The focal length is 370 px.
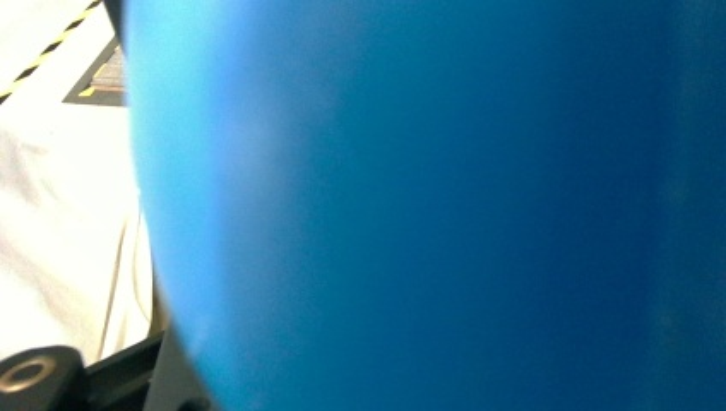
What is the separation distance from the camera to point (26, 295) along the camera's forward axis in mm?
289

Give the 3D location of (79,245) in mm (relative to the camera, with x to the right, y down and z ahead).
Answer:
(-257, 37, 335)

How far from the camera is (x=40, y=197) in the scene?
0.339 meters

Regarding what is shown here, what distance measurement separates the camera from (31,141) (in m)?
0.378

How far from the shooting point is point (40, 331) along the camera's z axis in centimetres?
28.6

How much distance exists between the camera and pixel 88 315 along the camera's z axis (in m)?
0.318

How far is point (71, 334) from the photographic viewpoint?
30.3cm

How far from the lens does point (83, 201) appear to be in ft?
1.170

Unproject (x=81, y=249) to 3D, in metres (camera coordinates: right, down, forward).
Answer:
(-0.255, 0.040, 0.335)

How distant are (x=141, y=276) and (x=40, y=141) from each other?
0.177 metres

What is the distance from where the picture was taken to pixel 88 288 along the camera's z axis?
326 mm

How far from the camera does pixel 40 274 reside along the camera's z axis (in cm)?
30.1

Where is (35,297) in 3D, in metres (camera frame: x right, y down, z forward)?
(-0.259, 0.073, 0.292)

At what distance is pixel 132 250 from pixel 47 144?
14.2cm
